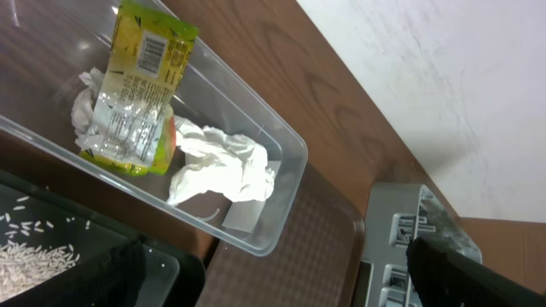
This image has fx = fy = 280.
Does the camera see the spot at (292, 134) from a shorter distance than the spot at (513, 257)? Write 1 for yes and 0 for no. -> 1
